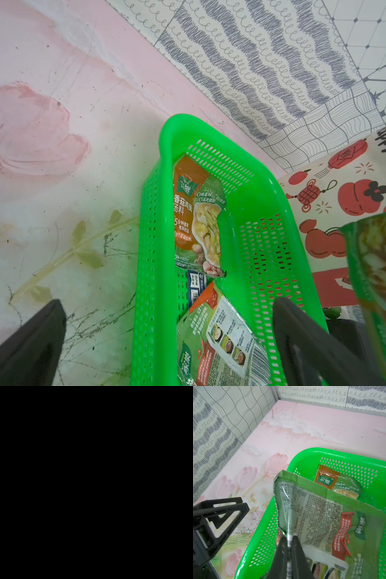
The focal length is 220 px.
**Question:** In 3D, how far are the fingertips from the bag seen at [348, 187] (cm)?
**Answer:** About 35.2 cm.

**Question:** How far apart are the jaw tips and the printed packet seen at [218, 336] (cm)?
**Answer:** About 23.0 cm.

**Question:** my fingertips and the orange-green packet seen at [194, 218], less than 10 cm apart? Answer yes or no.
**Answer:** No.

